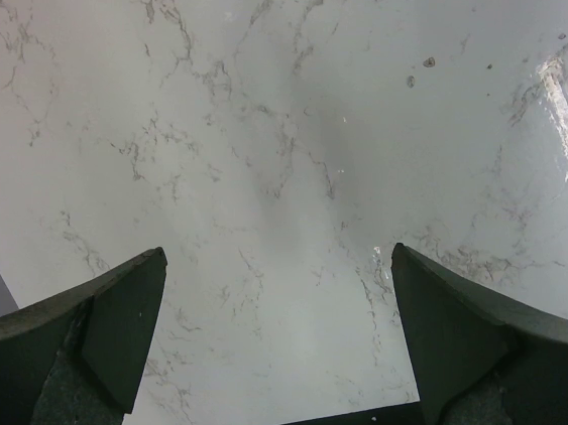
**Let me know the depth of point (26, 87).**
25.8 cm

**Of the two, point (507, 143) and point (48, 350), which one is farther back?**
Point (507, 143)

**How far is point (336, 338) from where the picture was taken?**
24.6 cm

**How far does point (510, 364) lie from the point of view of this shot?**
7.3 cm

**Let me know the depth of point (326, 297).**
24.0 cm

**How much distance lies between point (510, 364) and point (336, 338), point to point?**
18.1 cm

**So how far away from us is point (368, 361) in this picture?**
24.4 cm

